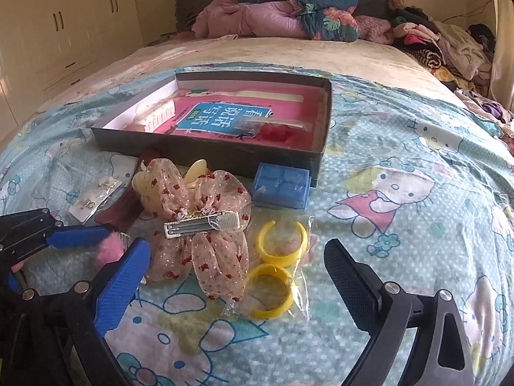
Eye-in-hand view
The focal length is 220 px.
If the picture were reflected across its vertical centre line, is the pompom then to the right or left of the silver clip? right
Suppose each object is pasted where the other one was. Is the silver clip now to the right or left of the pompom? left
